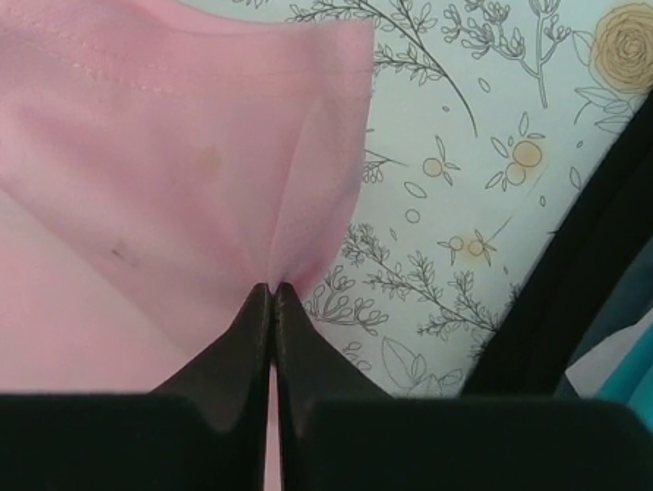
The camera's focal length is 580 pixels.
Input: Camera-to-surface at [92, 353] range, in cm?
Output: 22.9 centimetres.
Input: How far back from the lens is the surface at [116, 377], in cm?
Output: 23.1 centimetres.
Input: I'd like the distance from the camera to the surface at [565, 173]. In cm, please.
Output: 26.0 centimetres.
